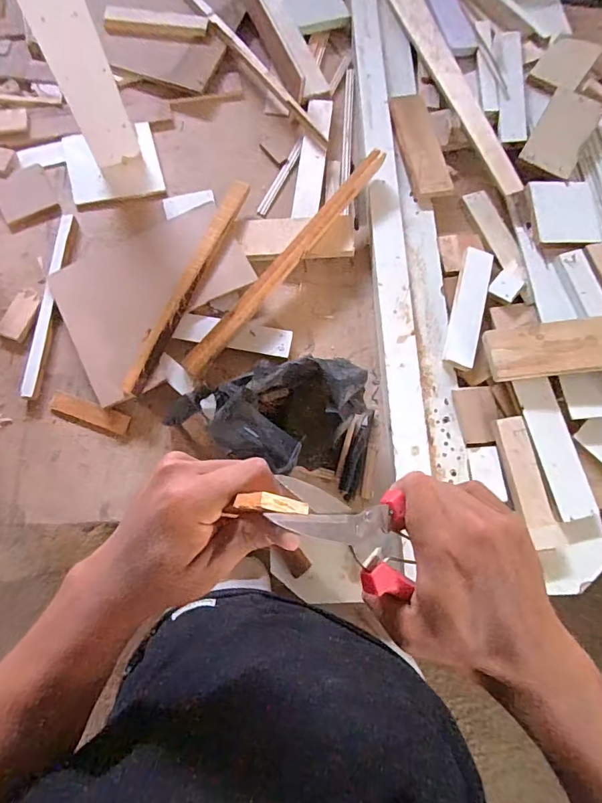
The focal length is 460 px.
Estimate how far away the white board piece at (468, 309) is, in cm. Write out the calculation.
Edge pixels: (480, 249), (456, 368)
True size ≈ 20.1 cm
Size in pixels = √((480 - 456)² + (368 - 249)²) = 121 px
Distance from the camera = focal length · true size / size in pixels = 460 · 20.1 / 121 = 76.4 cm
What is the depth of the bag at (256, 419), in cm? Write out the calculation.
Edge pixels: (169, 411), (363, 474)
True size ≈ 27.0 cm
Size in pixels = √((363 - 169)² + (474 - 411)²) = 204 px
Distance from the camera = focal length · true size / size in pixels = 460 · 27.0 / 204 = 60.9 cm
